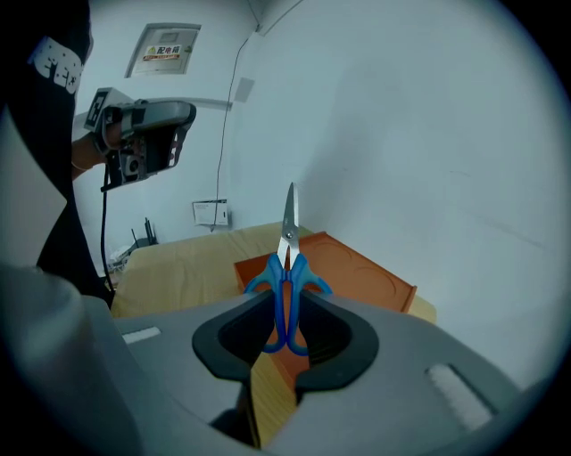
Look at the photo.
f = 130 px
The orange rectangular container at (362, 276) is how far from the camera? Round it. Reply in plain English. Close to 22 cm.
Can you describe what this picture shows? A gripper holds a pair of blue-handled scissors near an orange rectangular tray on a wooden table, with a person holding a grey device at the left and a plain pale wall behind.
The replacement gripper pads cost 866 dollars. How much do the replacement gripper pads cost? 866 dollars
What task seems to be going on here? The gripper seems to be moving a pair of scissors into or out of an orange tray.
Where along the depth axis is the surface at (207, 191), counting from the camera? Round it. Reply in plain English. It's about 102 cm away.
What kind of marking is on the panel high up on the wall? A label with Chinese characters
